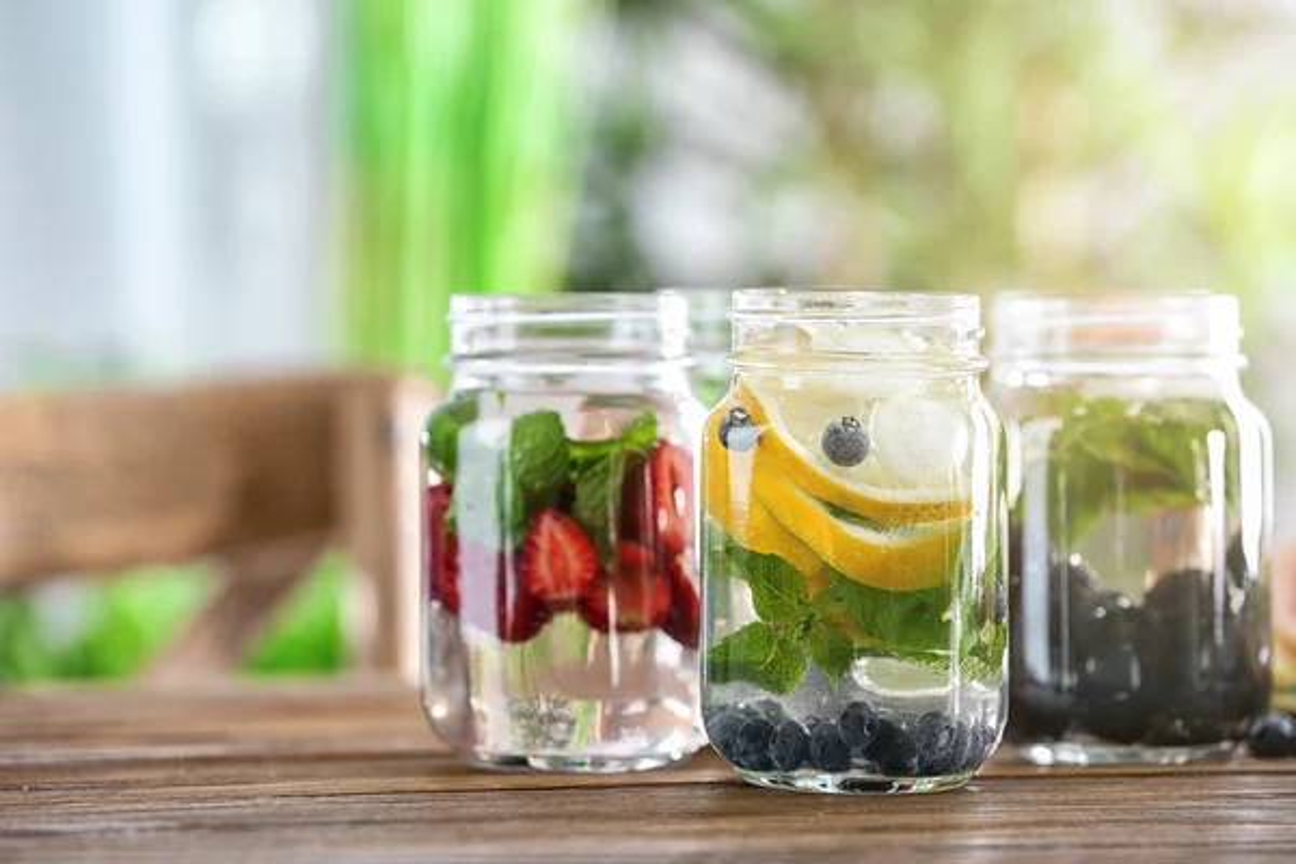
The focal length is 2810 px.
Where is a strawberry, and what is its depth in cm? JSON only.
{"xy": [439, 549], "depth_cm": 79.2}
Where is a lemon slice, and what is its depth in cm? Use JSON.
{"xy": [891, 461], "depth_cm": 72.8}
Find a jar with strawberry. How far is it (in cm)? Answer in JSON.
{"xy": [564, 534], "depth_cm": 77.0}
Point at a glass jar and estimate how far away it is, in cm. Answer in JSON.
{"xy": [854, 545], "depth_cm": 71.9}
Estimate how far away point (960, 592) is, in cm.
73.1
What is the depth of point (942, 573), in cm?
72.8
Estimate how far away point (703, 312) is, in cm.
90.7
